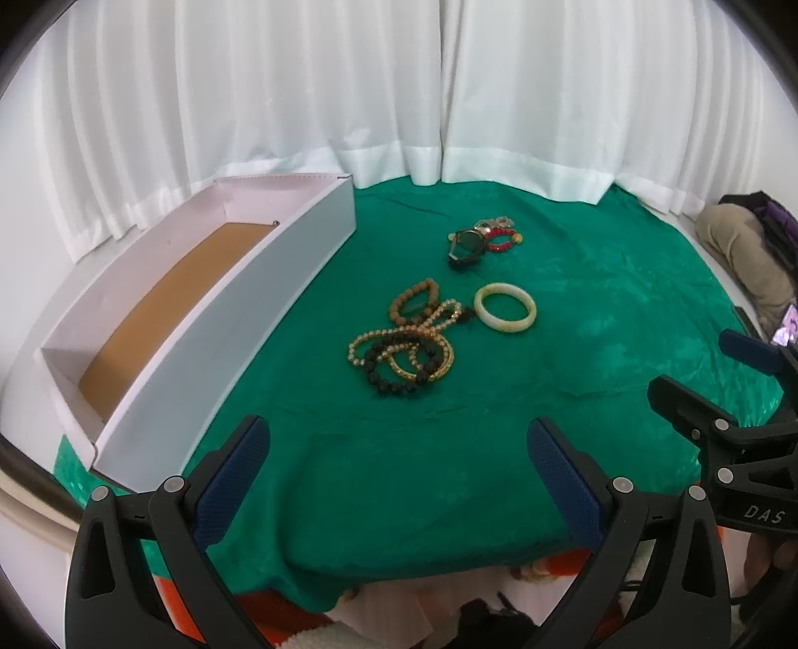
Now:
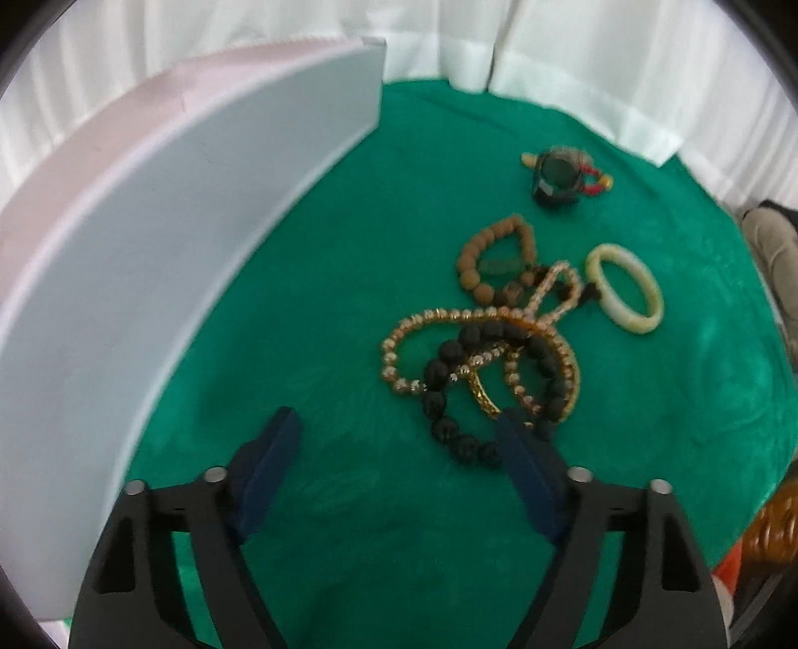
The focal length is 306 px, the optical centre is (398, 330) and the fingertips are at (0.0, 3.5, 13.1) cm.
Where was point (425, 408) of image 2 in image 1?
[366, 370]
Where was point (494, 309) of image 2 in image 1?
[402, 327]
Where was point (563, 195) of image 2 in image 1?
[467, 258]
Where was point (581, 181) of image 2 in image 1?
[483, 245]
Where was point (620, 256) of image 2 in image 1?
[505, 288]
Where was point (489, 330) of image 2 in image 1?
[396, 336]
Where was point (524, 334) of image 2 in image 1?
[416, 336]
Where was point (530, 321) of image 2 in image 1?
[420, 330]
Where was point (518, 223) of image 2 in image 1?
[429, 283]
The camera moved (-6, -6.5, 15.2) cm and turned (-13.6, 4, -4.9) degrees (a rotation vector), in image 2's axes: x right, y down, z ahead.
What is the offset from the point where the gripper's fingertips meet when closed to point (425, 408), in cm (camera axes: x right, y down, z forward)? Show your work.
Same point in image 1: (366, 370)
Lens distortion: small
Corrected for the turn = (366, 370) rotated by (13.6, -4, 4.9) degrees = (344, 293)
Parallax in y = 293 - 408 = -115 px
Pixels from centre = 293 - 330 = -37 px
Depth = (focal length * move down - pixels from centre * move ahead) / parallax = (306 * (-6.5) - (-37) * 15.2) / (-115) = (-1989 - (-562.4)) / (-115) = -1426.6 / (-115) = 12.4 cm
Right of the camera = (x - centre x) * depth / focal length = (425 - 398) * 12.4 / 306 = 1.1 cm
Down from the camera = (y - centre y) * depth / focal length = (408 - 330) * 12.4 / 306 = 3.2 cm
From the fingertips = (right, down, depth) - fingertips = (1.1, 3.2, 12.4) - (0.0, 3.5, 13.1) = (1.1, -0.3, -0.7) cm
Between the fingers? yes
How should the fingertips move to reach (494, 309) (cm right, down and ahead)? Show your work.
Same point in image 1: (402, 327)
Lens distortion: small
Corrected for the turn = (402, 327) rotated by (13.6, -4, 4.9) degrees = (384, 252)
Parallax in x = 384 - 494 = -110 px
Pixels from centre = 384 - 398 = -14 px
Depth = (focal length * move right - pixels from centre * move ahead) / parallax = (306 * (-6) - (-14) * 15.2) / (-110) = (-1836 - (-212.8)) / (-110) = -1623.2 / (-110) = 14.8 cm
Right of the camera: about 4.8 cm
Down from the camera: about -1.1 cm
From the fingertips = (right, down, depth) - fingertips = (4.8, -1.1, 14.8) - (0.0, 3.5, 13.1) = (4.8, -4.6, 1.7) cm
Between the fingers? no
